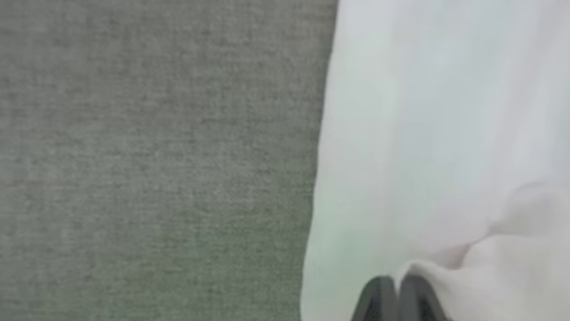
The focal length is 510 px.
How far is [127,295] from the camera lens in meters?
0.14

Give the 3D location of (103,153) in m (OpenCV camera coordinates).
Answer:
(-0.046, -0.001, 0.147)

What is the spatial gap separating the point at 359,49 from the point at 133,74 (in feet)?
0.19

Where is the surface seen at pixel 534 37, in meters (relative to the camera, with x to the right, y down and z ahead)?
(0.064, -0.033, 0.127)

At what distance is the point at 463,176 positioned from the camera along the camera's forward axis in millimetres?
119

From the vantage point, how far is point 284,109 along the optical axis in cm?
14.2

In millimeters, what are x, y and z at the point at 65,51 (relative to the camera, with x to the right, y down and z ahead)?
(-54, -27, 147)

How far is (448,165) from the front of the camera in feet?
0.39

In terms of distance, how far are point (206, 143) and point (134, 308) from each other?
48 mm

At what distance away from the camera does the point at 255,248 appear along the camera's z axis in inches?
5.56

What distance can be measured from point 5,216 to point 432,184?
0.11 m

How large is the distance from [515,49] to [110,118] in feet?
0.35

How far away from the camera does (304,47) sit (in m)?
0.14

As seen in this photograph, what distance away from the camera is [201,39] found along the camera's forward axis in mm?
144

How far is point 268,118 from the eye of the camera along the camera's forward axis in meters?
0.14

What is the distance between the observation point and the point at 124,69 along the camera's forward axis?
14.6 cm

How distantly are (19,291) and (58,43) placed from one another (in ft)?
0.21

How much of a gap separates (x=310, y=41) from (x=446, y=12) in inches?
1.44
